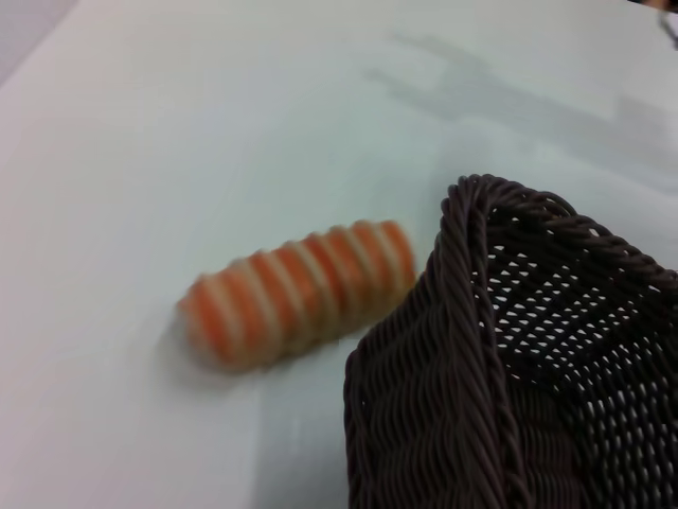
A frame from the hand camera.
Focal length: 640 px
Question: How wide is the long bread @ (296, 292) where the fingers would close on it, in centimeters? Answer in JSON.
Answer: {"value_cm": 7.0}

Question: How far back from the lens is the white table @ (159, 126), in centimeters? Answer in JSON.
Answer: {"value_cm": 50.7}

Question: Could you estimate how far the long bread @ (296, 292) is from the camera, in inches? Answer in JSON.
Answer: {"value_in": 15.3}

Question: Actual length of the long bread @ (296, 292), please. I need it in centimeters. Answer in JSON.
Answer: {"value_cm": 15.4}

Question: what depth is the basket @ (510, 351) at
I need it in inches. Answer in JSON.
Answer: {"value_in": 15.0}

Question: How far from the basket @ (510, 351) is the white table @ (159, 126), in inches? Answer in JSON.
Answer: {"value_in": 12.3}

